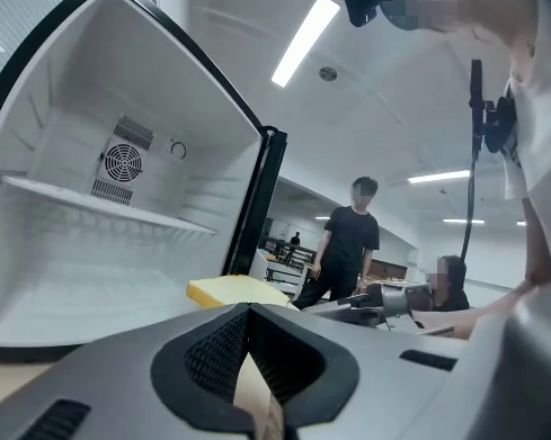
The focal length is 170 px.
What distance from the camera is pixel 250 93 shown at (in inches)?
96.05

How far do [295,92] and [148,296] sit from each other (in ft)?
10.493

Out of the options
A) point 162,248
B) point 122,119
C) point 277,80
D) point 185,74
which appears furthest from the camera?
point 277,80

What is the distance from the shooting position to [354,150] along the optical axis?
3.275m

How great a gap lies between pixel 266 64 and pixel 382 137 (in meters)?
2.639

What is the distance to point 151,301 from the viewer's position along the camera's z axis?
264 millimetres

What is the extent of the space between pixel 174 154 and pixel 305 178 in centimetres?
316.9

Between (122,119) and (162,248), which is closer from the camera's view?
(122,119)

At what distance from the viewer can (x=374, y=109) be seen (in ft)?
8.831

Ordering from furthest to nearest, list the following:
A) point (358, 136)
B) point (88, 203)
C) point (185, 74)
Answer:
point (358, 136), point (185, 74), point (88, 203)

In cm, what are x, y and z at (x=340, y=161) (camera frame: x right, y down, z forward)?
(134.8, -118.3, 335.9)

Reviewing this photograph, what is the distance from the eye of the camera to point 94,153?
0.209 m

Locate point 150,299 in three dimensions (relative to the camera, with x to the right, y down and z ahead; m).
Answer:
(-0.244, 0.163, 0.265)

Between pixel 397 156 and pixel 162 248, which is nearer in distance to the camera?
pixel 162 248

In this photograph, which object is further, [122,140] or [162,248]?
[162,248]

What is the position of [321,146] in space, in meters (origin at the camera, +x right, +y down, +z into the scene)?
(0.906, -1.391, 3.137)

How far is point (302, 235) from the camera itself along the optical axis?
15.887 feet

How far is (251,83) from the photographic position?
7.566 ft

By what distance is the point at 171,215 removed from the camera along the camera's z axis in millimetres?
405

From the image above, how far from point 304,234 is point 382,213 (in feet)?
7.310

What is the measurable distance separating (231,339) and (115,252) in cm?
39.3

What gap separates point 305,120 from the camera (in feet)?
9.208

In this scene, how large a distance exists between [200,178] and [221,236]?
17.5cm
